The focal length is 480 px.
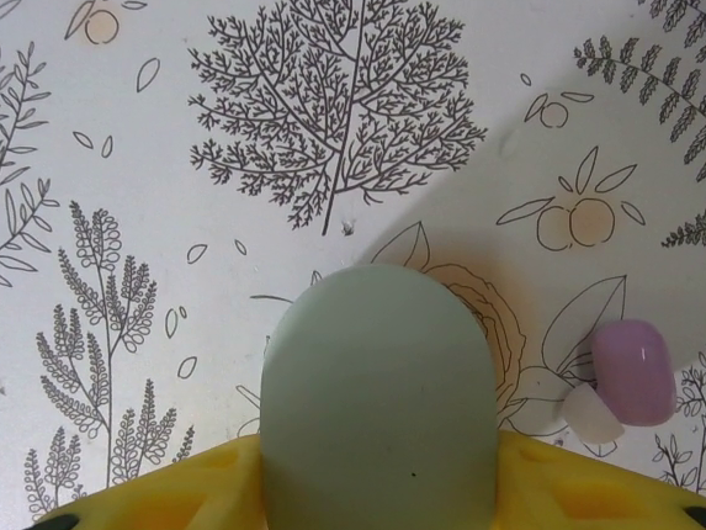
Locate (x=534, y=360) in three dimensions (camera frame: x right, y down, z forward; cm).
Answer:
(4.0, 2.1, 10.3)

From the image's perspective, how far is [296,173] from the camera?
105mm

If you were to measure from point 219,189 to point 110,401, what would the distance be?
0.05 meters

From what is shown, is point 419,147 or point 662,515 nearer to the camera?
point 662,515

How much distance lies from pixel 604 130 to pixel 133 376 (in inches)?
4.56

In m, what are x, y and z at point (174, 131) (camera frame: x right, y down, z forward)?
(-0.039, -0.029, 0.106)

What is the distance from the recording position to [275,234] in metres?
0.10

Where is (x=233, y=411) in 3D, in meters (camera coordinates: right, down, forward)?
(-0.026, 0.032, 0.105)

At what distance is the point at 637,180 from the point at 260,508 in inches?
3.97

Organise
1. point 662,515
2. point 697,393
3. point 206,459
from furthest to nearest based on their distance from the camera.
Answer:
point 697,393 → point 206,459 → point 662,515

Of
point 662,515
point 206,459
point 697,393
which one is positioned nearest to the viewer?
point 662,515

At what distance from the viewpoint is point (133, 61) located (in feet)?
0.35

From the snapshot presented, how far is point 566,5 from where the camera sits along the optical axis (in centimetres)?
10.3

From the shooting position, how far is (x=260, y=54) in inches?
4.15

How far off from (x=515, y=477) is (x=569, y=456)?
1.1cm

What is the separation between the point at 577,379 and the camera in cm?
10.3

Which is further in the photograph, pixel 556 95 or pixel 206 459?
pixel 556 95

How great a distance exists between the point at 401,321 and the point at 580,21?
7.7 cm

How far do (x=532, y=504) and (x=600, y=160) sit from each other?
7.4 centimetres

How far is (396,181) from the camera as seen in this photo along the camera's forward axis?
10.4 cm

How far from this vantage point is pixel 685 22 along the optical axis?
102 millimetres

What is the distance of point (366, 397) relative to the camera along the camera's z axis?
84 millimetres
